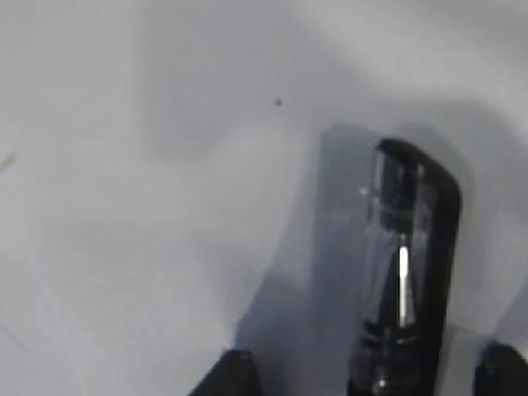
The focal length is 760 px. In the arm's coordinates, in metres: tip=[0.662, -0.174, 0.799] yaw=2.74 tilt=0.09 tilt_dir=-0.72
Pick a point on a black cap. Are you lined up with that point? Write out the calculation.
Black cap: at (399, 288)
Where the gripper would land: (363, 370)
Gap right in the image ≈ 0.006 m
Gap up in the image ≈ 0.018 m
Image right, in the arm's axes = (cos(yaw), sin(yaw)) = (cos(2.74), sin(2.74)) = (-0.920, 0.391)
Image up, in the arm's axes = (-sin(yaw), cos(yaw)) = (-0.391, -0.920)
Move = gap right * image right + gap up * image up = 0.006 * (-0.920, 0.391) + 0.018 * (-0.391, -0.920) = (-0.013, -0.014) m
Goal = tip + move = (0.662, -0.174) + (-0.013, -0.014) = (0.649, -0.188) m
Length of the move = sqrt((-0.013)^2 + (-0.014)^2) = 0.019 m
Lined up (within 0.02 m)? 0.019 < 0.02, so yes
